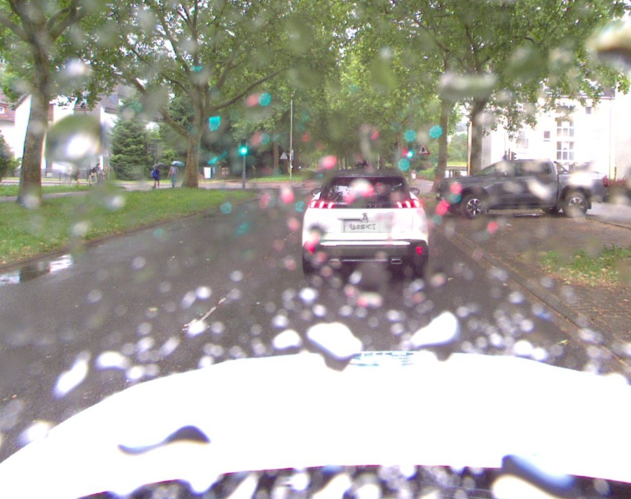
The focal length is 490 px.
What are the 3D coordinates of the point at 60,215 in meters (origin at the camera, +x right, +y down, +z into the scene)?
(-6.49, -0.96, 13.54)

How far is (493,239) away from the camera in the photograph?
33.3ft

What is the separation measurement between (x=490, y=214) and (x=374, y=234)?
1055 cm

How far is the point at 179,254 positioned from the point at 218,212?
8.52 meters

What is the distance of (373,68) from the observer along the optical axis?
95.5 ft

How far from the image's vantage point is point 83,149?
5199cm

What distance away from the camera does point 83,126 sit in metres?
53.1

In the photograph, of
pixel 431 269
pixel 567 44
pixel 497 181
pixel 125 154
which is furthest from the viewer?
pixel 125 154

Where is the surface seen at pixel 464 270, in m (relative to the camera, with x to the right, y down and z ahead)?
(1.96, 0.27, 6.36)

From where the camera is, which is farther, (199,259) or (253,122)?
(253,122)

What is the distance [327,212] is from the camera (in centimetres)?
649

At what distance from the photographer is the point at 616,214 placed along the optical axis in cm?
1458

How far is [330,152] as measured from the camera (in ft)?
20.7

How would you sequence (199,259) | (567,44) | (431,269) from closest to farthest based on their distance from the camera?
(431,269) < (199,259) < (567,44)

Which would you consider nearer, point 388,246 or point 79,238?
point 388,246

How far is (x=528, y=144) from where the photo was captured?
49656 mm

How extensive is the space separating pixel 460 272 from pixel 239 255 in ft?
13.2

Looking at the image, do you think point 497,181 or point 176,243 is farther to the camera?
point 497,181

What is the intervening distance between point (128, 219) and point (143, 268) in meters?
5.78

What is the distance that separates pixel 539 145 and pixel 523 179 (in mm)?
41648

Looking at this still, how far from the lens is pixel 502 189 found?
14420 mm

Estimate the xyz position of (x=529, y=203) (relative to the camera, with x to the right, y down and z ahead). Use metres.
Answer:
(6.62, -1.38, 14.58)

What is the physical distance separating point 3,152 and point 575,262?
35.0m
